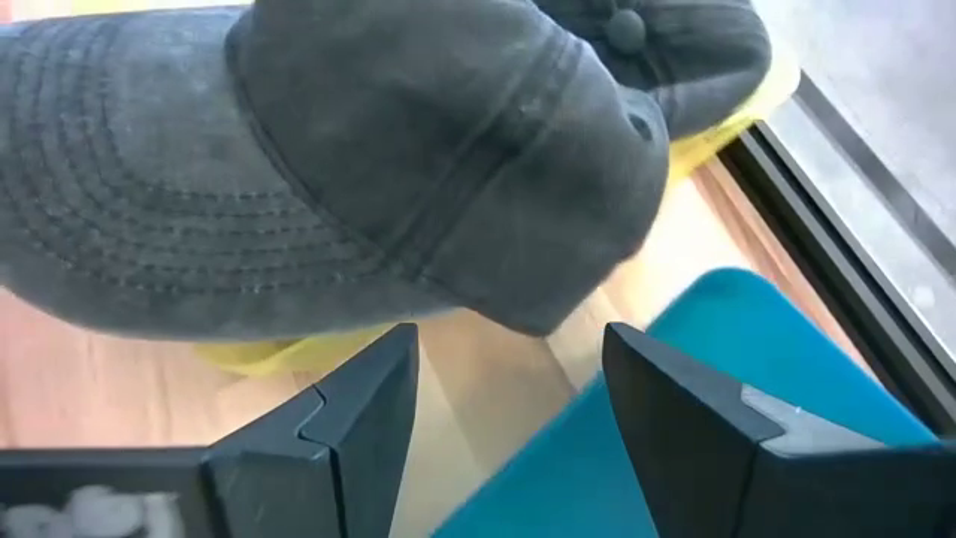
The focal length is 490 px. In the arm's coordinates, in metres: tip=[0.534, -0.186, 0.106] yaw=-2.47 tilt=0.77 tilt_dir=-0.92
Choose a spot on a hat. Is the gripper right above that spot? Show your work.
Hat: pixel (300, 166)
Going straight down, the gripper lands at: (496, 413)
Gap right in the picture ≈ -0.059 m
Gap up in the picture ≈ 0.052 m
Picture right, in the arm's axes = (cos(yaw), sin(yaw)) = (cos(-2.47), sin(-2.47)) = (-0.783, -0.622)
Picture up, in the arm's axes = (-sin(yaw), cos(yaw)) = (0.622, -0.783)
Move = gap right × picture right + gap up × picture up = -0.059 × (-0.783, -0.622) + 0.052 × (0.622, -0.783) = (0.079, -0.004) m
Target = tip + move = (0.534, -0.186) + (0.079, -0.004) = (0.613, -0.190) m
Length of the move = √(0.079² + (-0.004)²) = 0.079 m
Lined up (within 0.02 m)? 0.079 ≥ 0.02, so no
